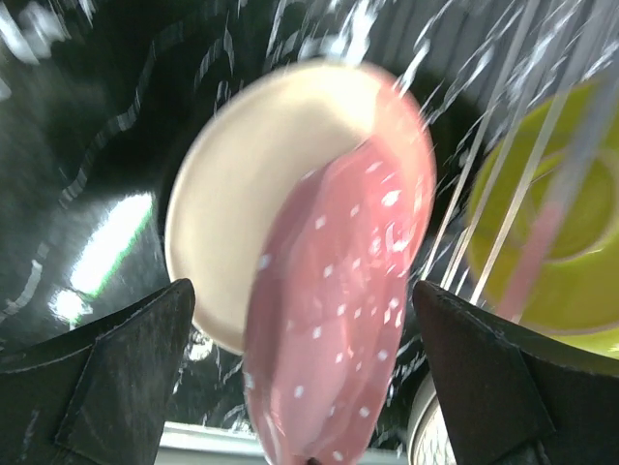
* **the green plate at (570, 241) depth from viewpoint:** 9.3 inches.
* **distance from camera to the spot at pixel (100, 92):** 7.0 inches.
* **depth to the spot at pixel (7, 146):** 6.6 inches.
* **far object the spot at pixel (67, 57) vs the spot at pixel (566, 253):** The spot at pixel (566, 253).
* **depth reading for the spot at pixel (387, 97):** 9.8 inches.
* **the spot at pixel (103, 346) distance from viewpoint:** 3.1 inches.
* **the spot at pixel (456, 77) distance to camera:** 11.6 inches.
